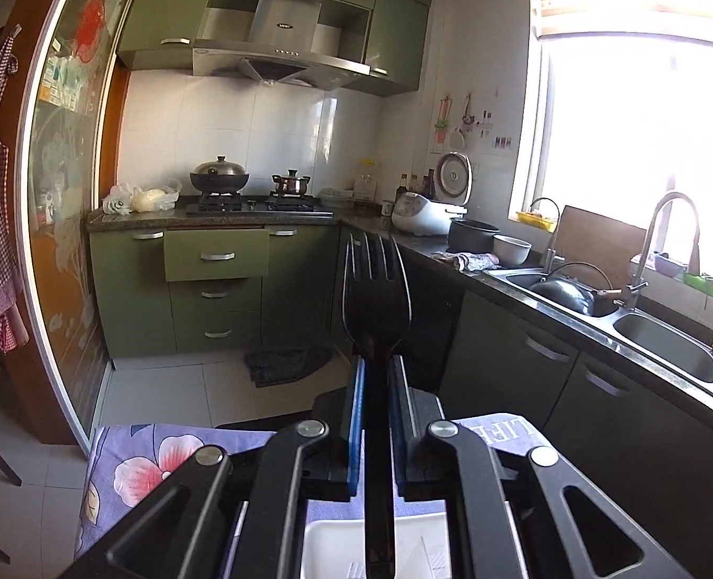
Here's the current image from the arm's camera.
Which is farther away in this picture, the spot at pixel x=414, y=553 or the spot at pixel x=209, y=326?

the spot at pixel x=209, y=326

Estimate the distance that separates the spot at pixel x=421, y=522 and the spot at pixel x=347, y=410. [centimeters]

approximately 11.1 centimetres

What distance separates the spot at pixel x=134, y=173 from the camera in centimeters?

approximately 148.2 centimetres

